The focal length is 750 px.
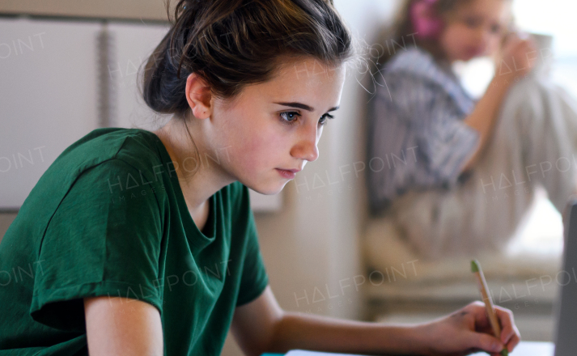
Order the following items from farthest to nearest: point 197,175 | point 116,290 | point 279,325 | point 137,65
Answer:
1. point 137,65
2. point 279,325
3. point 197,175
4. point 116,290

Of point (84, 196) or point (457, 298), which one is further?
point (457, 298)

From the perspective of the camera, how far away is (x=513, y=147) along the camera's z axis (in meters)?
1.87

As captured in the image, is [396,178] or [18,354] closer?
[18,354]

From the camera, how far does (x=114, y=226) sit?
33.6 inches

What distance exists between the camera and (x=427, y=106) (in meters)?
1.90

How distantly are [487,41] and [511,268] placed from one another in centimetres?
58

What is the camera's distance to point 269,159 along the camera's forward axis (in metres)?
1.01

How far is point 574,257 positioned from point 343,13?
122 cm

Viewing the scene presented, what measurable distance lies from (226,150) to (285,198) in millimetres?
808

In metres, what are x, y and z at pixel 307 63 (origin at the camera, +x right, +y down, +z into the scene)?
(0.03, -0.15, 0.99)

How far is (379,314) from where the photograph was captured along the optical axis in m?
2.04

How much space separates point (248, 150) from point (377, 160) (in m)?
0.98

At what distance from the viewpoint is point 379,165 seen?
76.7 inches

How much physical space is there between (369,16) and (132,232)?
48.4 inches

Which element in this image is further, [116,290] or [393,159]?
[393,159]

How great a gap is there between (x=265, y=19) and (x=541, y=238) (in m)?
1.25

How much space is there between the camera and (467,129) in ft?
6.19

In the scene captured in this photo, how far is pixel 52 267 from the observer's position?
0.86m

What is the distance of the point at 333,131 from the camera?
1.82m

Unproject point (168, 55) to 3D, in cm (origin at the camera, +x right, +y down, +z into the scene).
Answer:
(-18, -18, 109)

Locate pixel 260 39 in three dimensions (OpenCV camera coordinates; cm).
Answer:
(-4, -18, 98)

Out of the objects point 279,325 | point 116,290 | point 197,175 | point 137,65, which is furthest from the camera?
point 137,65
